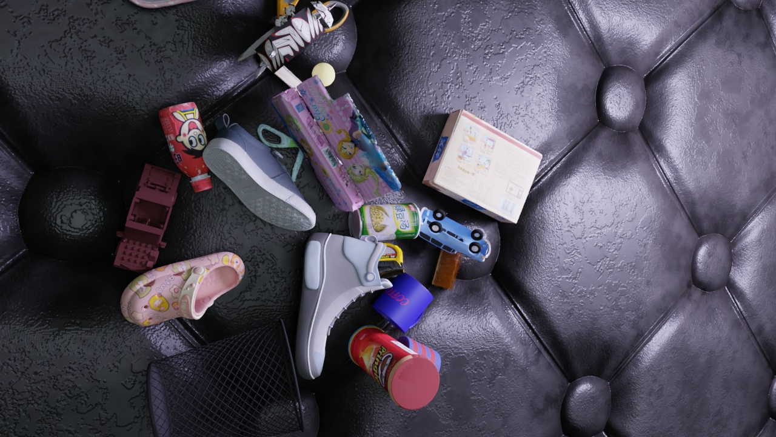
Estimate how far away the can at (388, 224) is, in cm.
102.0
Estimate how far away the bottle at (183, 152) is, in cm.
88.8
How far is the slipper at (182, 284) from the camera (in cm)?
88.2
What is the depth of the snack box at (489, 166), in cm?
109.7
